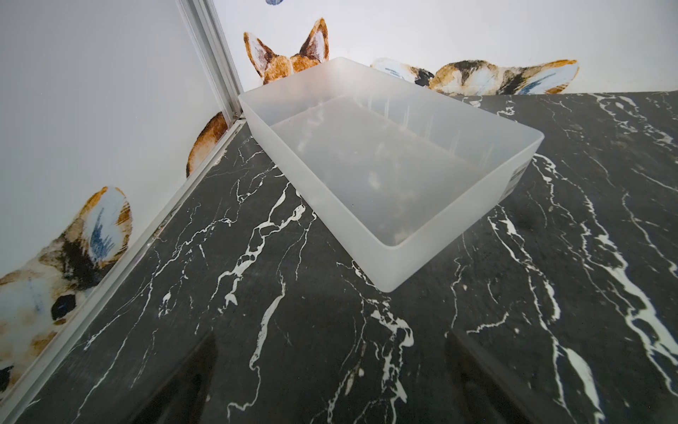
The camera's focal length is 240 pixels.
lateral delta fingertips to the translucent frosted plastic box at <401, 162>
About 81 mm right, I think.

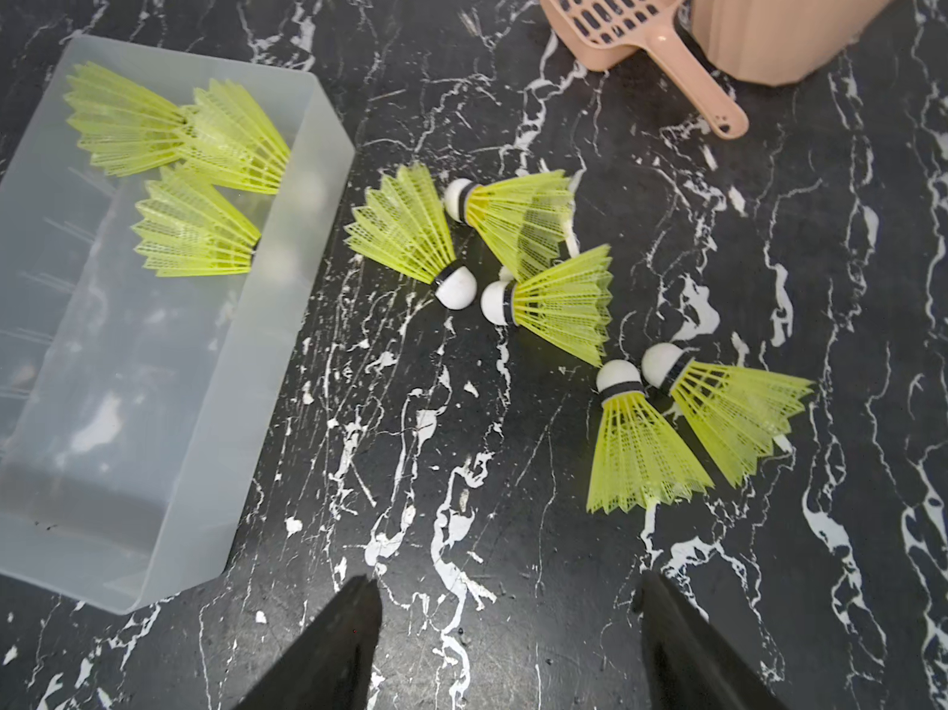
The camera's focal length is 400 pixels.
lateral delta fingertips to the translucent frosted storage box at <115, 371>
About 271 mm left, I think.

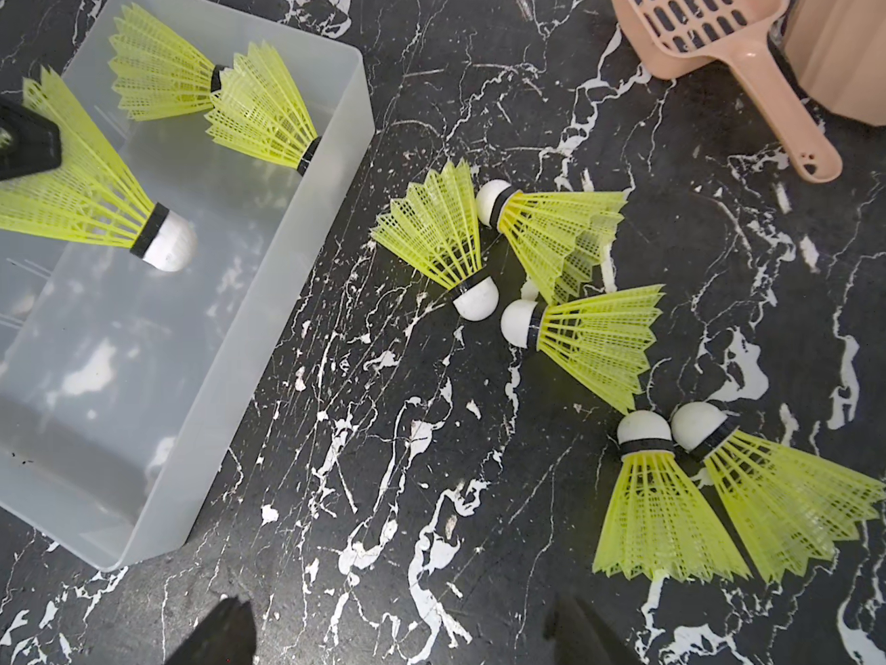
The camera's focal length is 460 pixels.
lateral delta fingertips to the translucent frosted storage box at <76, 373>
About 216 mm left, I think.

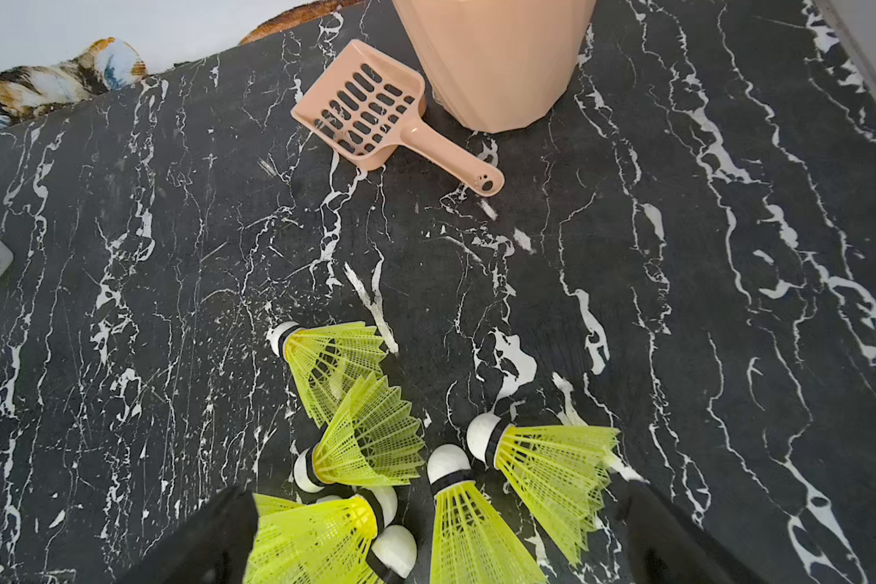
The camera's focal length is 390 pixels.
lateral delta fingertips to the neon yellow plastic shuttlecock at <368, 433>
About 49 mm left, I think.

